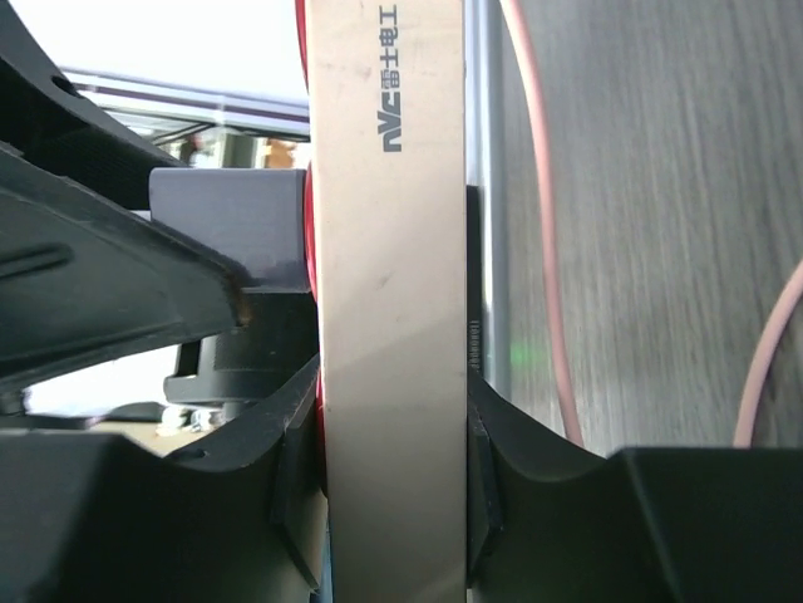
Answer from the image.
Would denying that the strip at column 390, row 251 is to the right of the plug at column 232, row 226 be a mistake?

Yes

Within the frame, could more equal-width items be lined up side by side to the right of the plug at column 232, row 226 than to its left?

Yes

